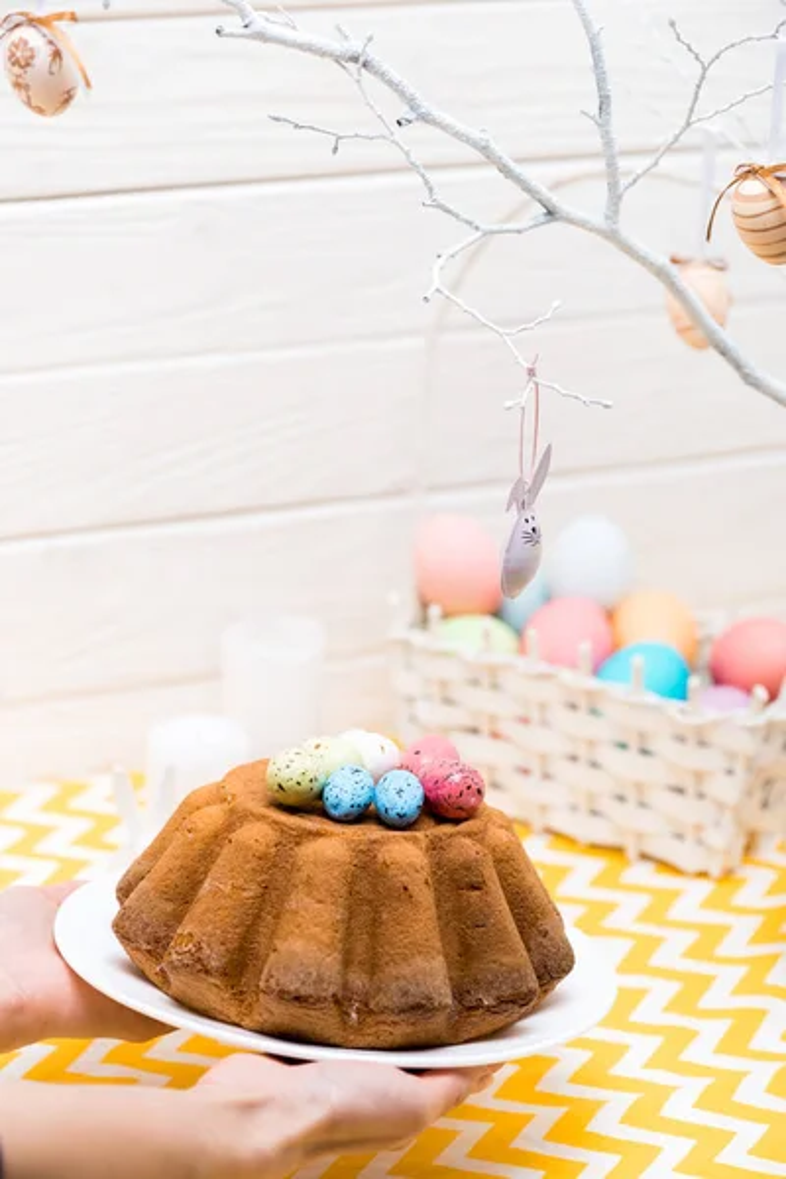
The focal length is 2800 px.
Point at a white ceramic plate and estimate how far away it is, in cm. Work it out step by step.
Position in the image: (492, 1050)
Edges: (63, 955), (598, 1022)
Size in pixels = sqrt((598 - 63)**2 + (1022 - 955)**2) = 539 px
Real size ~ 26.8 cm
Distance from the camera = focal length * real size / size in pixels = 2800 * 26.8 / 539 = 139.2 cm
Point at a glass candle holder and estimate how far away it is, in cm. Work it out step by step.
Position in the image: (274, 678)
Edges: (272, 755), (274, 616)
Size in pixels = sqrt((274 - 272)**2 + (755 - 616)**2) = 139 px
Real size ~ 8.7 cm
Distance from the camera = focal length * real size / size in pixels = 2800 * 8.7 / 139 = 175.3 cm
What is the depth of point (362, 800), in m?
1.370
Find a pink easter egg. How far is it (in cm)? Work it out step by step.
Position in the image: (456, 566)
Edges: (435, 515), (480, 612)
Size in pixels = sqrt((480 - 435)**2 + (612 - 515)**2) = 107 px
Real size ~ 6.7 cm
Distance from the camera = focal length * real size / size in pixels = 2800 * 6.7 / 107 = 175.3 cm
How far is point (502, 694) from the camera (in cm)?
170.5
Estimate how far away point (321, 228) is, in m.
1.773
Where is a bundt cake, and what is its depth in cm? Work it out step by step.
Position in the image: (342, 920)
Edges: (118, 893), (570, 952)
Size in pixels = sqrt((570 - 118)**2 + (952 - 893)**2) = 456 px
Real size ~ 22.0 cm
Distance from the camera = focal length * real size / size in pixels = 2800 * 22.0 / 456 = 135.1 cm
